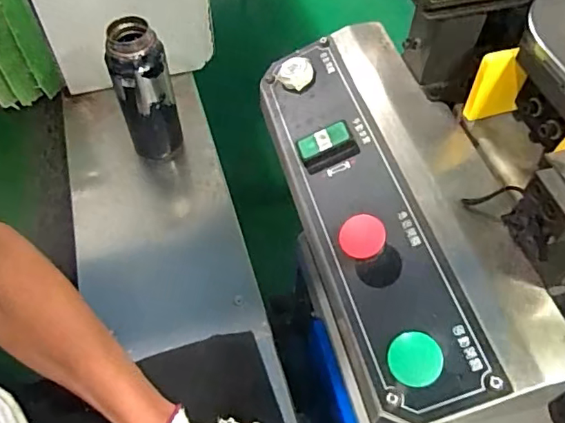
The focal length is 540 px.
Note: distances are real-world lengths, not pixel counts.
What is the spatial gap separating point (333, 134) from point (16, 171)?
23.69 inches

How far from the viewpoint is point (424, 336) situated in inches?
16.44

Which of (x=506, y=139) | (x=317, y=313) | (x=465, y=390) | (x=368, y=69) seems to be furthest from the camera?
(x=317, y=313)

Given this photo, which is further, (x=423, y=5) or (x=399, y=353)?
(x=423, y=5)

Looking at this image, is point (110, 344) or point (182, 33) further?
point (182, 33)

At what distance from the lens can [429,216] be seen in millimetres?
487

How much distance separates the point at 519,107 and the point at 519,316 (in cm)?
21.3

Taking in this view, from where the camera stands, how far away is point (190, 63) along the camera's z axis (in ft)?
3.076

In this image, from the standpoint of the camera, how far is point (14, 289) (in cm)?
43.7

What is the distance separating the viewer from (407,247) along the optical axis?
1.556ft

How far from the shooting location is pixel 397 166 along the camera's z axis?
51.5 cm

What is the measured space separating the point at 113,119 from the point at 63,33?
0.156 meters

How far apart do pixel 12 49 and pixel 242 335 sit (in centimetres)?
59.2

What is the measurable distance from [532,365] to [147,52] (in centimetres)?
57.4

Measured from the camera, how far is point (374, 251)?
1.509 feet

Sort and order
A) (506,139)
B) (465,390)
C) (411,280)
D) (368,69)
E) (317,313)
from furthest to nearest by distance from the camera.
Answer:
1. (317,313)
2. (368,69)
3. (506,139)
4. (411,280)
5. (465,390)

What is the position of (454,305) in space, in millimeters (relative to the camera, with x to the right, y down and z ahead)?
(137, 75, 441)

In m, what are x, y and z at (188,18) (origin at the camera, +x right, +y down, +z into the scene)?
(-0.155, -0.320, 0.868)

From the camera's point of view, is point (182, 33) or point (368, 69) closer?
point (368, 69)

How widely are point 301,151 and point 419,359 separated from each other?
232mm

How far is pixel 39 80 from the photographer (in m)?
0.897

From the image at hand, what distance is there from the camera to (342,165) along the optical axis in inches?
21.00

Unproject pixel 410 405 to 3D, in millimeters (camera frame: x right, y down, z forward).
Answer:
(97, 148, 422)
